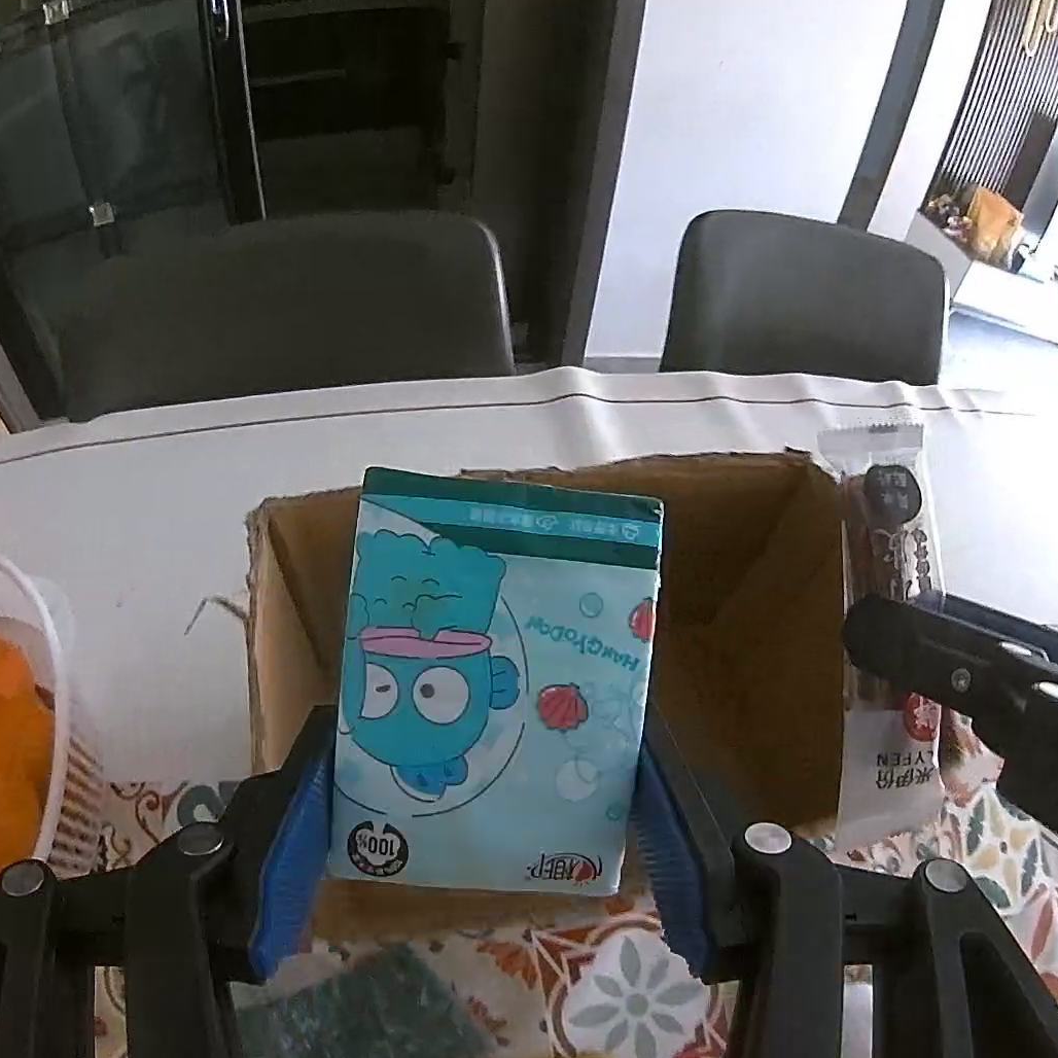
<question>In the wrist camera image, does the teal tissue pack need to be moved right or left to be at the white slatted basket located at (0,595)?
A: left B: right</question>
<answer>A</answer>
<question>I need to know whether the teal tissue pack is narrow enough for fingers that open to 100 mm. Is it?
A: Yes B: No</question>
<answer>A</answer>
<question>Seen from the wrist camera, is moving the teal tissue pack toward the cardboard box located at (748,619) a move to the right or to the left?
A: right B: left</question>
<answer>A</answer>
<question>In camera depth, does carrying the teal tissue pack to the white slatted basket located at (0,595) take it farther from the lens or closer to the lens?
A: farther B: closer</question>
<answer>A</answer>
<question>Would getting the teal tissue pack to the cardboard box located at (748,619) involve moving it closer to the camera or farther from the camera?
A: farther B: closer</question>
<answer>A</answer>
